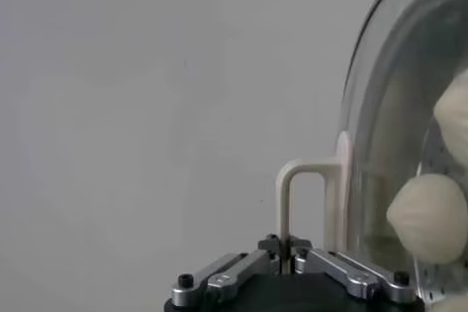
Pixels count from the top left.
[request] Estimate the steamed baozi seen at (x=426, y=213)'s real width, not how big it looks in the image.
[reply] 6.2 cm
[request] At what distance from the camera does the steamed baozi seen at (x=426, y=213) appear?
[reply] 27.0 cm
